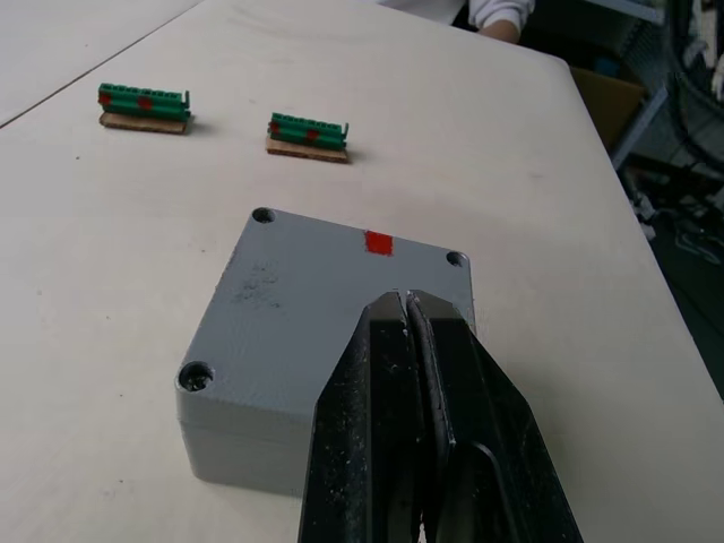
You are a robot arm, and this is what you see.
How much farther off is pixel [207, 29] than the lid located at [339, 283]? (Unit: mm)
Roughly 227mm farther from the camera.
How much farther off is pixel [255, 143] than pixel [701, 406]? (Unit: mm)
Roughly 67mm farther from the camera.
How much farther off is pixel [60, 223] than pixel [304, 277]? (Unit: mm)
Roughly 61mm farther from the camera.
